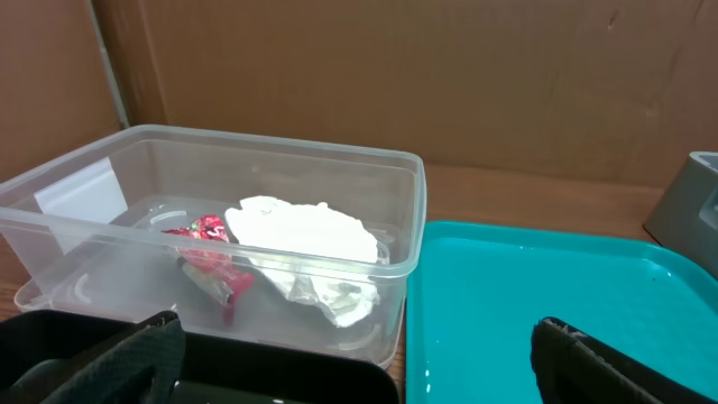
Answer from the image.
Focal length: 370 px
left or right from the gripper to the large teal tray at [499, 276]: right
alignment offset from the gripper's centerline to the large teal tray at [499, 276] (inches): right: 5.5, then down: 6.1
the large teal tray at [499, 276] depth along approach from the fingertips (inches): 8.9
